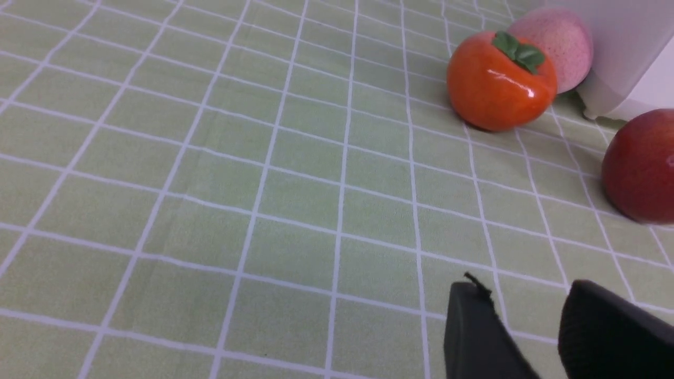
Q1. Checking: how far is point (332, 288) from my camera right now (mm)? Digits only.
A1. 232

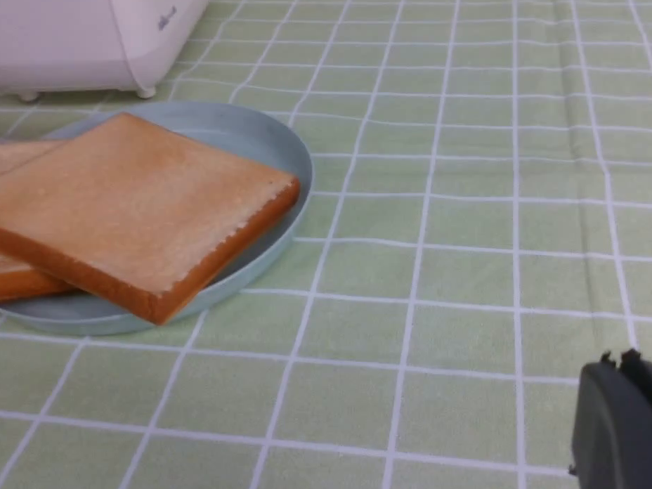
Q2. Checking: how far is point (563, 322) from my camera right now (mm)? Digits only.
A2. 273

